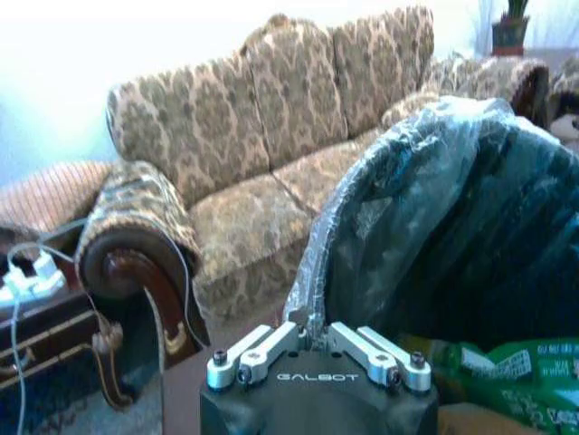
Depth estimate for pixel (144, 358), please. I need it in meters. Tell me briefly.
Depth: 1.46 m.
Please report the distance between the lens and pixel (319, 176). I need it in meters. Tell me briefly.
It's roughly 1.51 m from the lens.
What's the depth to pixel (147, 406) in meters? Tell me briefly.
Depth: 1.32 m.
Could you estimate how far pixel (99, 164) is from the camera in meters? Tell me briefly.
It's roughly 1.51 m from the lens.
